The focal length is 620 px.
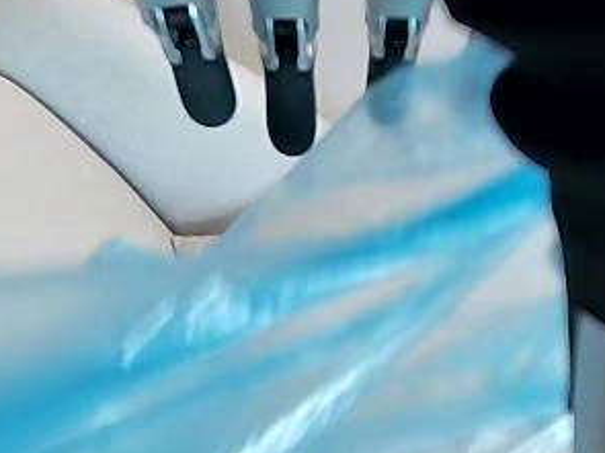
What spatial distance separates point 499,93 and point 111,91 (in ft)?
2.51

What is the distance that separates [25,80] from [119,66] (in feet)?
0.33

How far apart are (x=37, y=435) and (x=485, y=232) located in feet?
0.45

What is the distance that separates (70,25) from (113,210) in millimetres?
225

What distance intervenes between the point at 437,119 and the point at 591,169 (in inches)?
4.19

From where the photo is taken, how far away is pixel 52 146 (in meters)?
0.76

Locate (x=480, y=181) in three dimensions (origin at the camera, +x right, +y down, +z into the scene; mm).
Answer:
(49, -13, 165)

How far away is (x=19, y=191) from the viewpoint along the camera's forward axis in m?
0.66

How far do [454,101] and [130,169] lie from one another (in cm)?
73.7

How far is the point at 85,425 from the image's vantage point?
17.8 cm

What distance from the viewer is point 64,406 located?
172 mm

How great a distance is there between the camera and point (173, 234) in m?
0.91

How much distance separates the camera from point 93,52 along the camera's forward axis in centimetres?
74.0

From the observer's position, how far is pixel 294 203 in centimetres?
18.8

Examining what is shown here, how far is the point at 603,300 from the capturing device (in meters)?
0.06

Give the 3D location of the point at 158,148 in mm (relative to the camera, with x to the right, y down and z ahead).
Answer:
(-183, -102, 837)

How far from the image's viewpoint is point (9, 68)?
721 millimetres

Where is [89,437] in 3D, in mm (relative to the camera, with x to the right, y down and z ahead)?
(-61, 62, 186)
